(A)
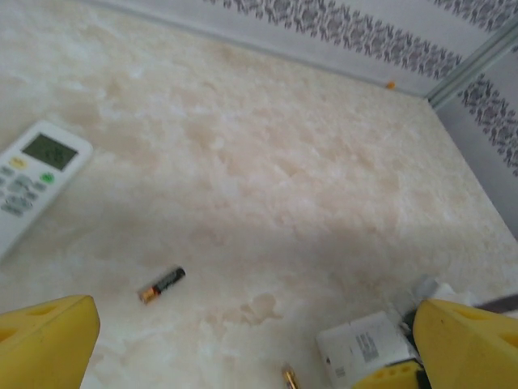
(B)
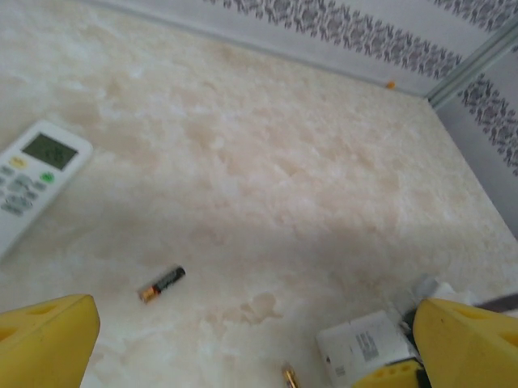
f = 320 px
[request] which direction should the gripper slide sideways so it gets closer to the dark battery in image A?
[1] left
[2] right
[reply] [1]
